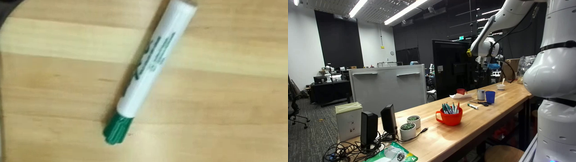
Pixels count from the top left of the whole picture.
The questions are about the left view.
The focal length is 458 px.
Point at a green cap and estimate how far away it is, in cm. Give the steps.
Position in the image: (117, 129)
Edge pixels: (109, 144), (123, 116)
Apparent size = √((123 - 109)² + (144 - 116)²) = 31 px
Physical size ≈ 2.5 cm
Depth = focal length × physical size / apparent size = 458 × 2.5 / 31 = 36.9 cm
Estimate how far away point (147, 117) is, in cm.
36.4
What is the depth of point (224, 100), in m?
0.357
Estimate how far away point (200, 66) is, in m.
0.340
